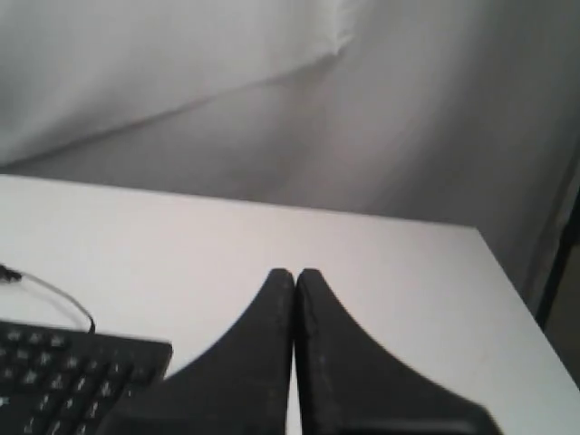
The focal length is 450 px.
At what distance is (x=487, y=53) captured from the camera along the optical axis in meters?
0.78

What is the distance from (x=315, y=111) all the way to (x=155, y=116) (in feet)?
1.04

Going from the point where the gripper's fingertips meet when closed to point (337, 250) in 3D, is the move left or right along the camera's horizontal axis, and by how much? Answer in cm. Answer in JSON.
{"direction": "right", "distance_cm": 6.5}

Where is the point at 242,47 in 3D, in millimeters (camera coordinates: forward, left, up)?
(810, 86, 274)

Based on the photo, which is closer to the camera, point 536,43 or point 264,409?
point 264,409

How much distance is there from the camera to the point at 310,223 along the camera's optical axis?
0.69m

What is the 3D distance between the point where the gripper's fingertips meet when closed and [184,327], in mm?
368

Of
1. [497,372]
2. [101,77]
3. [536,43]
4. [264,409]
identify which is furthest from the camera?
[101,77]

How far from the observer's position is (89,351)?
390mm

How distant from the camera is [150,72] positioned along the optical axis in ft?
2.77

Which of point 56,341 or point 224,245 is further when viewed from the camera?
point 224,245

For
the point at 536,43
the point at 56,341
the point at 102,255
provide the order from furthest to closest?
the point at 536,43
the point at 102,255
the point at 56,341

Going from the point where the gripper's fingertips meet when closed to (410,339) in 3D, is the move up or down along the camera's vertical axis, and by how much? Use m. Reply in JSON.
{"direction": "down", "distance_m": 0.115}

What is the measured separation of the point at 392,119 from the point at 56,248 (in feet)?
1.96

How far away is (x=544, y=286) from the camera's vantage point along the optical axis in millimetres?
925

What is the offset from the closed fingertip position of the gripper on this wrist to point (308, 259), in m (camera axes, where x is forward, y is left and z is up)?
(0.473, -0.023, -0.047)

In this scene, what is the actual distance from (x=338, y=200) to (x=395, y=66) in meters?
0.28

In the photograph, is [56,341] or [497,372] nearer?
[56,341]

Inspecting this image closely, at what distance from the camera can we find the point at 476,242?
688 millimetres

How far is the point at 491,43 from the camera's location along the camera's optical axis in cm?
76.9

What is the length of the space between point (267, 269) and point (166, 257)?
129 millimetres

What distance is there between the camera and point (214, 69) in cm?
83.3

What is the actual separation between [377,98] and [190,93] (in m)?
0.35

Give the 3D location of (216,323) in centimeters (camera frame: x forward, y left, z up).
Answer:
(46.6, 7.7, -13.0)

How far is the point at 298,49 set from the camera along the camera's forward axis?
0.80m

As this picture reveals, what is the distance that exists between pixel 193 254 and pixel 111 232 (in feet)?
0.40

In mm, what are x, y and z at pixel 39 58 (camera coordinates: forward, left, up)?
(849, 471, 265)
